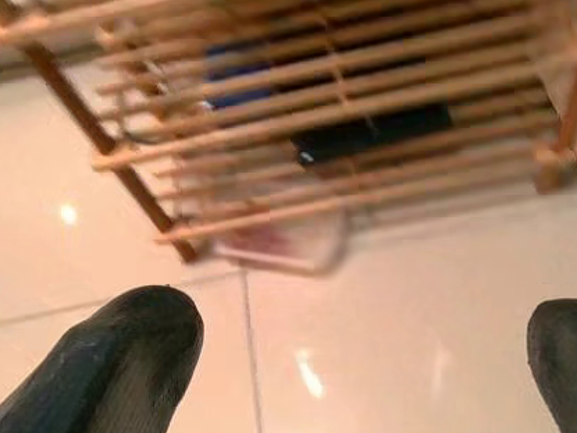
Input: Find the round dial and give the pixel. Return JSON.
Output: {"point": null}
